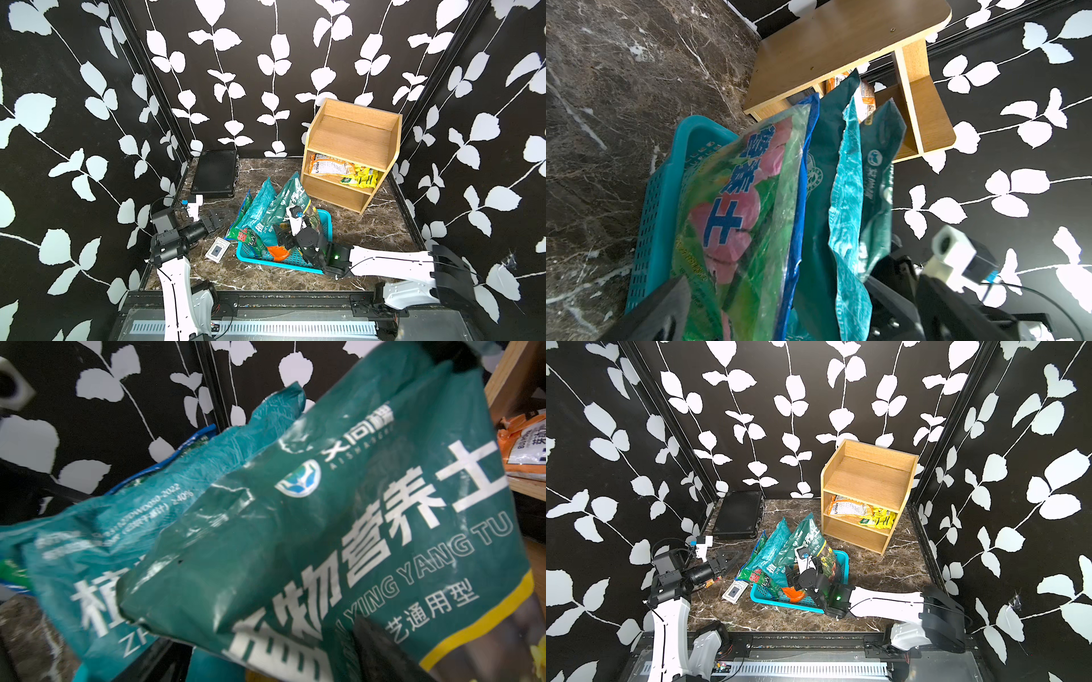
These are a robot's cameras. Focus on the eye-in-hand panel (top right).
Prompt: Give an estimate of the distance between the spot at pixel x=970, y=91 and the spot at pixel x=732, y=45. (in inches)
Response: 31.0 inches

Prompt: Of the two, the spot at pixel x=970, y=91 and the spot at pixel x=909, y=289, which is closest to the camera?
Response: the spot at pixel x=909, y=289

Prompt: What is the depth value of the spot at pixel x=600, y=122 (inches)?
Response: 9.5 inches

Prompt: I'm trying to figure out if the spot at pixel x=580, y=192 or the spot at pixel x=732, y=45 is closer to the camera. Which?
Response: the spot at pixel x=580, y=192

Prompt: If I'm looking through this camera, how far away is the spot at pixel x=906, y=145 (inches)?
Response: 24.6 inches

